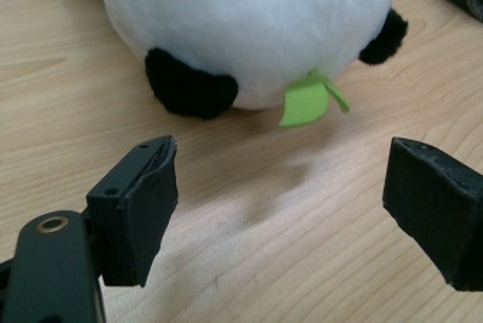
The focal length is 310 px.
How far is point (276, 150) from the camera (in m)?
0.173
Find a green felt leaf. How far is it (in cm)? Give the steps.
Position in the image: (307, 101)
Opposite edges: (302, 76), (315, 120)
Apparent size = sqrt((315 - 302)**2 + (120 - 76)**2) = 46 px
True size ~ 2.1 cm
Depth = focal length * true size / apparent size = 310 * 2.1 / 46 = 14.2 cm
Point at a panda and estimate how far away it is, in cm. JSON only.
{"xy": [247, 30], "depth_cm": 11.4}
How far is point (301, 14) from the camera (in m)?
0.116
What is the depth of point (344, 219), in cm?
15.6
